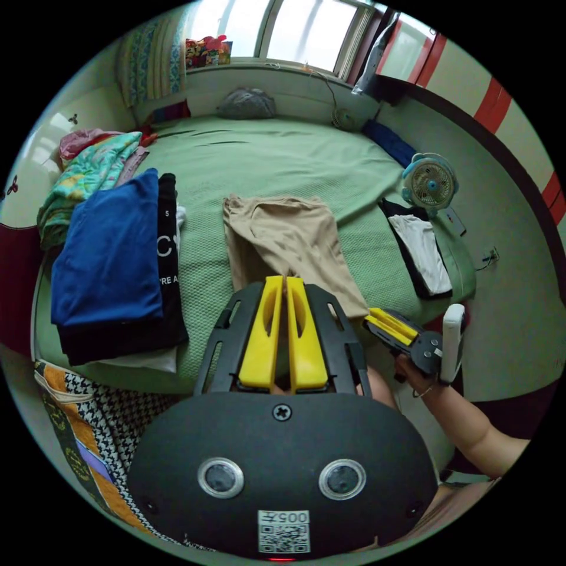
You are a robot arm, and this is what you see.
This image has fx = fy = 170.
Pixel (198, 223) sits 0.362 metres from the camera.
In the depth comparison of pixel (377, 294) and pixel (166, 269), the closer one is pixel (166, 269).
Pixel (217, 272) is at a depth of 0.338 metres.
